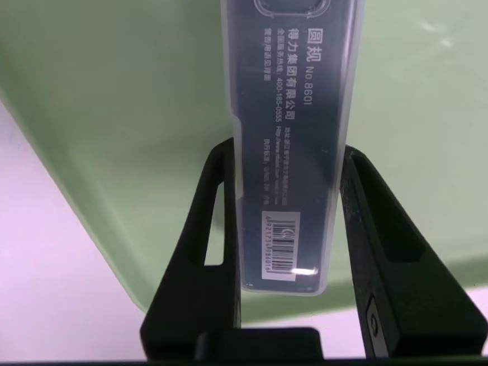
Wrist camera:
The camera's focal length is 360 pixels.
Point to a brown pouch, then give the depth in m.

There isn't a brown pouch in this view.

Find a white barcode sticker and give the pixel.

(281, 244)

